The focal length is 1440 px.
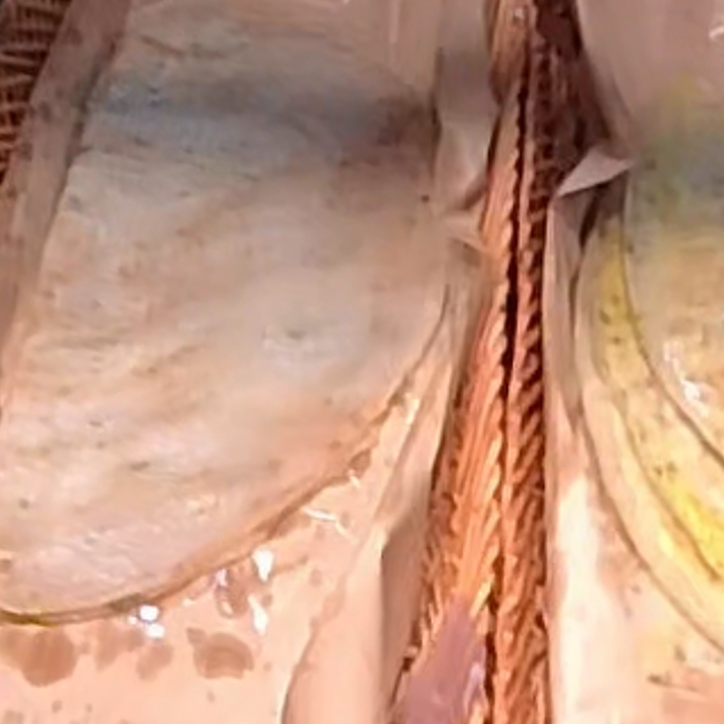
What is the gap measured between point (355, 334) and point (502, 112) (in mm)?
148

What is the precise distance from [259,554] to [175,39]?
382 mm

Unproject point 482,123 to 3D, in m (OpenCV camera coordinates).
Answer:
(0.065, -0.130, 0.798)

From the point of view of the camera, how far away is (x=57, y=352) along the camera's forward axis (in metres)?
0.760

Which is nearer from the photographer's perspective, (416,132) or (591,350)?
(591,350)

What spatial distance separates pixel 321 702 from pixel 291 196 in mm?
370

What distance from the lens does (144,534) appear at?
70.2 cm

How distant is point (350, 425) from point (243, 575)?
10.4 centimetres

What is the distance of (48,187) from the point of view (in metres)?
0.827

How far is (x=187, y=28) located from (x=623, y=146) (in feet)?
0.982

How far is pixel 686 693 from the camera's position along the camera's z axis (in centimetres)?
65.4

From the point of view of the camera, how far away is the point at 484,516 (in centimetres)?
64.3

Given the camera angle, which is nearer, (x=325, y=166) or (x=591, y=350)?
(x=591, y=350)

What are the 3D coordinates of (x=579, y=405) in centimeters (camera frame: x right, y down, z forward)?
(11.1, 2.2, 74.2)

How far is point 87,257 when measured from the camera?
0.803 metres

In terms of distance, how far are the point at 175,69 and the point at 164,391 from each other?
10.01 inches

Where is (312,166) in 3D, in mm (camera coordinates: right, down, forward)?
(-30, -116, 862)

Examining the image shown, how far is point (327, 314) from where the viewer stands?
0.795 metres

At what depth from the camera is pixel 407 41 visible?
92.9cm

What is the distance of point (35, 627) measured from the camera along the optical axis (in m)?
0.669
